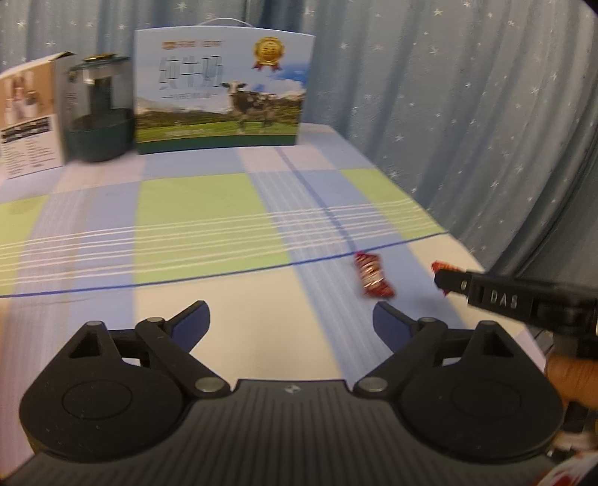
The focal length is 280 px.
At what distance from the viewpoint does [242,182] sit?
36.1cm

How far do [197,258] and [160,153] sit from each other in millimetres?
238

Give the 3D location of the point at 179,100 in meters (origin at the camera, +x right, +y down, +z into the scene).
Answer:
(-0.168, -0.204, 0.359)

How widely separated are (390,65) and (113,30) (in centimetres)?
69.7

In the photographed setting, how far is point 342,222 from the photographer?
33.0 cm

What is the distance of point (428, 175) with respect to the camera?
79.4cm

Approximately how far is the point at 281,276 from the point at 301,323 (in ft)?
0.169

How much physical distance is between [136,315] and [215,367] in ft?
0.255

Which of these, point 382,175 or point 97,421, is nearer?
point 97,421

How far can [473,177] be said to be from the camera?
2.644ft

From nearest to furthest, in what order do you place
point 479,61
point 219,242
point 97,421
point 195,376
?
point 97,421 < point 195,376 < point 219,242 < point 479,61

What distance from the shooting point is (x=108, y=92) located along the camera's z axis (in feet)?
1.037

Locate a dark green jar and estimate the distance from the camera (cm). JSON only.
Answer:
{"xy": [101, 112], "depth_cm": 32.7}

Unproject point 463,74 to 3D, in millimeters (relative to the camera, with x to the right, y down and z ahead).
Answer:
(472, -446, 565)

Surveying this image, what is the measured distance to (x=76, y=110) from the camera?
0.987 feet

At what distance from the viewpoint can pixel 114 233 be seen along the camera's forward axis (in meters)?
0.252

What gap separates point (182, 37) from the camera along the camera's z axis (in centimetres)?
29.9

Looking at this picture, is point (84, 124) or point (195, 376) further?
point (84, 124)

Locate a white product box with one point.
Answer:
(28, 116)

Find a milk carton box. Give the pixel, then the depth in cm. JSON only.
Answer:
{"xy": [224, 97], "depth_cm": 38.4}
